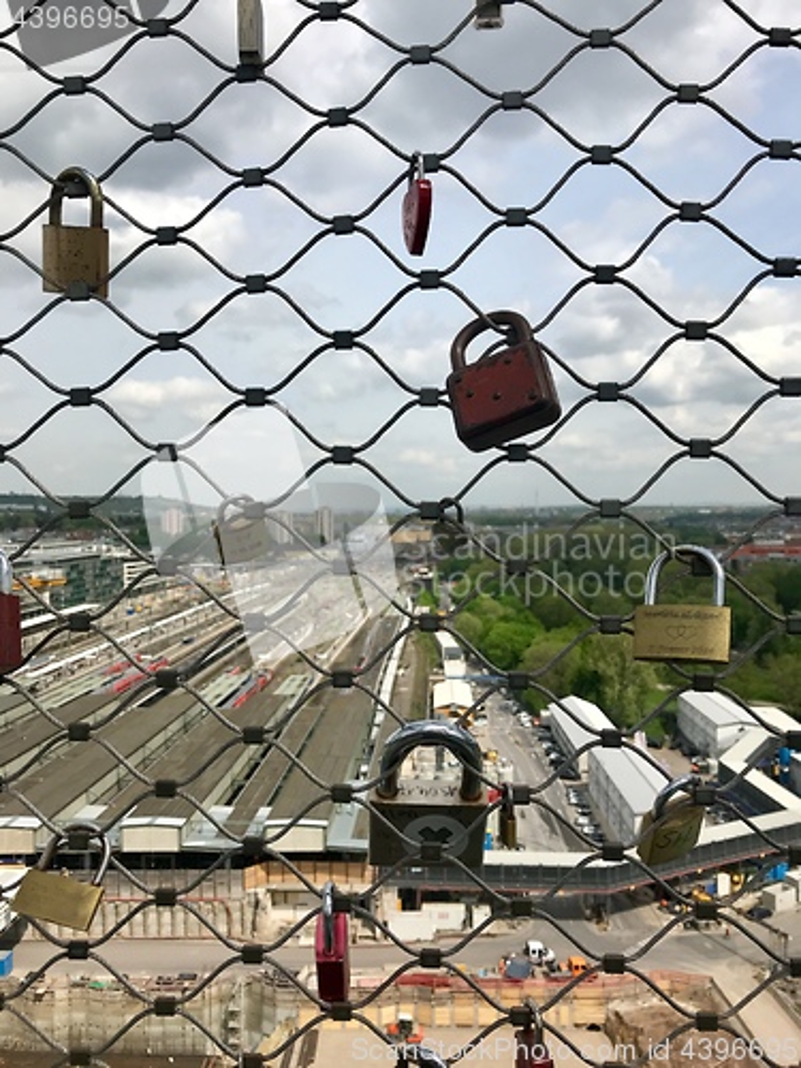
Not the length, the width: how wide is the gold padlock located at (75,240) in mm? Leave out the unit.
38
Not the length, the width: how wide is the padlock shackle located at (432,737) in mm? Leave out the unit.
55
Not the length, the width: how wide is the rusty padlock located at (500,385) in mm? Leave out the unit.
58
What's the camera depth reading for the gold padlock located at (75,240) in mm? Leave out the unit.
790
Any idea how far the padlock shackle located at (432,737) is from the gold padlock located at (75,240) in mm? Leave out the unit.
360
